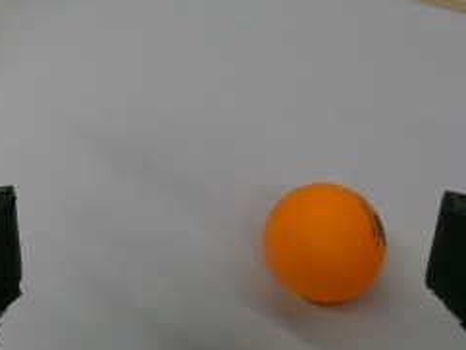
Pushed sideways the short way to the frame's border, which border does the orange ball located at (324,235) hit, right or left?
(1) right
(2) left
(1) right

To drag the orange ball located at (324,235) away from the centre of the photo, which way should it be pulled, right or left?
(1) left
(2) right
(2) right

